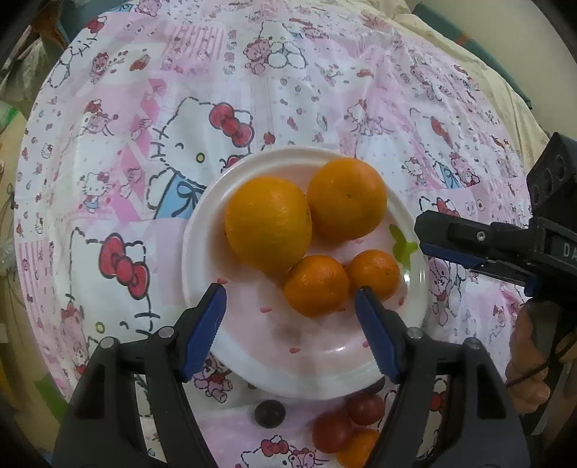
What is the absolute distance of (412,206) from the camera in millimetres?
206

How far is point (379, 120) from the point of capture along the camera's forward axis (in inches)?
9.51

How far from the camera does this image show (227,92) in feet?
0.641

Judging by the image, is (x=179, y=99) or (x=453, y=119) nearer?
(x=179, y=99)

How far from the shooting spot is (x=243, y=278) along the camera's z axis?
15.4 cm

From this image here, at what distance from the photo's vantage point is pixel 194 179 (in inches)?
6.33

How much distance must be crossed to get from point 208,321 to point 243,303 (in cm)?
6.0

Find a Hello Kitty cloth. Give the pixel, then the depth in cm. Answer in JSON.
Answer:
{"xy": [144, 144], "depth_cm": 15.0}

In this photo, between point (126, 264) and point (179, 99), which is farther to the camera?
point (179, 99)

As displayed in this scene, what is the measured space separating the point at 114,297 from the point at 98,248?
35 mm

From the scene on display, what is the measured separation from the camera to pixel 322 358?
14.2cm

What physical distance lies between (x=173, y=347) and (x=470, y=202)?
355 millimetres

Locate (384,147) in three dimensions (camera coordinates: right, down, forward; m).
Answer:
(0.110, -0.098, 0.228)

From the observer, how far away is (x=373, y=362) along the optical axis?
0.137 metres

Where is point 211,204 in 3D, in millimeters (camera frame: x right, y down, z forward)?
(-54, -18, 145)

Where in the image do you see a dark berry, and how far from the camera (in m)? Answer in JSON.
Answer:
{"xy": [269, 414], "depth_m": 0.117}

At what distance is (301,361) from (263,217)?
0.103 meters

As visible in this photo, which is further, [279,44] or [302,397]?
[279,44]

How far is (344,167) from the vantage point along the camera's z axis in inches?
5.90
